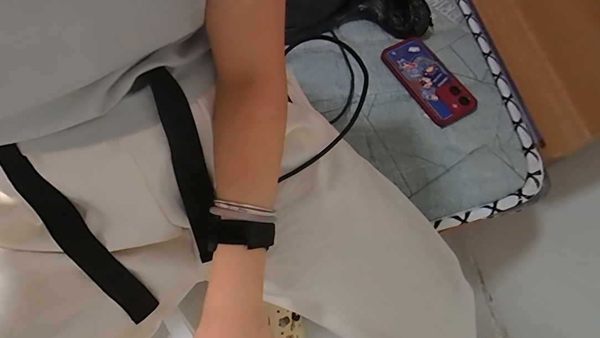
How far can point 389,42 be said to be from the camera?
56.1 cm

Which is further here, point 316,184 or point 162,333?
point 162,333

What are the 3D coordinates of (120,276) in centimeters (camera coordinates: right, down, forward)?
(-19.2, 11.5, 34.5)

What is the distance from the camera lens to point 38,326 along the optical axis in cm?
31.6

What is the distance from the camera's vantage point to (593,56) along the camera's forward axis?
0.463m

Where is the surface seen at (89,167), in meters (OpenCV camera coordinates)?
(-0.187, -0.002, 0.287)

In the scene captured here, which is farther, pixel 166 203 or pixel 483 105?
pixel 483 105

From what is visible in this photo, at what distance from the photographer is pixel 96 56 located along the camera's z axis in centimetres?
24.1

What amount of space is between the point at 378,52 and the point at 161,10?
41.6 cm

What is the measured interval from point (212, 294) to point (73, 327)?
176 millimetres

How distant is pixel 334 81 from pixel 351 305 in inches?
13.44

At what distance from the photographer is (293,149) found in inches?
14.49

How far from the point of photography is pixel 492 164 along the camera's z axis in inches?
18.92

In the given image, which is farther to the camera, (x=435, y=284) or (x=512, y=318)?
(x=512, y=318)

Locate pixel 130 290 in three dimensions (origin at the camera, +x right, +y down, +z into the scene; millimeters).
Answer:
(-187, 134, 357)

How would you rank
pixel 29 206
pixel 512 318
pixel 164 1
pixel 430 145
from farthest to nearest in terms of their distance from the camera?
1. pixel 512 318
2. pixel 430 145
3. pixel 29 206
4. pixel 164 1

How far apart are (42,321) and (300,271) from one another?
262mm

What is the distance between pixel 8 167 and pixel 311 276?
30.8 centimetres

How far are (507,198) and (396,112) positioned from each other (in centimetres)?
20.3

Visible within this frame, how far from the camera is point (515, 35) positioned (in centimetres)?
51.3

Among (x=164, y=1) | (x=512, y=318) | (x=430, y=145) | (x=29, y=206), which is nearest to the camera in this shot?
(x=164, y=1)

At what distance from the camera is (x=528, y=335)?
2.408 feet

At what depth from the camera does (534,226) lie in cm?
67.0
